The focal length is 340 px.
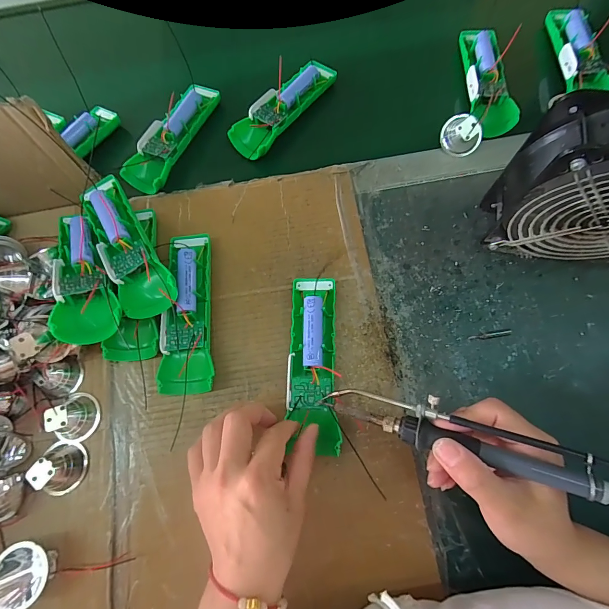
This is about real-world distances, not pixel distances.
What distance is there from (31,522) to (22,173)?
0.318m

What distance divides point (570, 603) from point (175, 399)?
32.3cm

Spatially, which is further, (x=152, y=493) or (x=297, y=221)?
(x=297, y=221)

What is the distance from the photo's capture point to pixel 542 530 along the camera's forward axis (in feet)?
0.684

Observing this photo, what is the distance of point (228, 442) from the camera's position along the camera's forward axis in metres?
0.240

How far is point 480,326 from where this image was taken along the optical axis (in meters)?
0.334

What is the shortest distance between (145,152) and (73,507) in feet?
1.176

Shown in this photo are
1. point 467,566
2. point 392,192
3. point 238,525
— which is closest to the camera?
point 238,525

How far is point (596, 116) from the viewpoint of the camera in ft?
0.753

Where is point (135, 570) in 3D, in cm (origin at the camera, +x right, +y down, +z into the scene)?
(-14.1, 22.1, 28.3)

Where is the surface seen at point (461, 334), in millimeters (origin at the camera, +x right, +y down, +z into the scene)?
(154, 29, 334)

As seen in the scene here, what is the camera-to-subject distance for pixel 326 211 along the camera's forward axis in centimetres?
37.0

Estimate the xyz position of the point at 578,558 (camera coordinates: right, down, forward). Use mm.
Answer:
(173, 160, 215)

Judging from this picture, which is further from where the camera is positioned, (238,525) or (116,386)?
(116,386)

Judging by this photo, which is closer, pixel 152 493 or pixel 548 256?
pixel 152 493

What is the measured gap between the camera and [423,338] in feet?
1.103

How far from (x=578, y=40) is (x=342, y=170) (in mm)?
278

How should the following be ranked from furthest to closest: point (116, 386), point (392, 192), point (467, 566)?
point (392, 192)
point (116, 386)
point (467, 566)

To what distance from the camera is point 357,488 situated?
0.298 meters

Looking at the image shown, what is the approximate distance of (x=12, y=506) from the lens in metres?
0.283

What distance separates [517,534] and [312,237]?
0.290 meters

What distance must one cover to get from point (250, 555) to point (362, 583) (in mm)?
120

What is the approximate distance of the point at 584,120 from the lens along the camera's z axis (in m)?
0.231
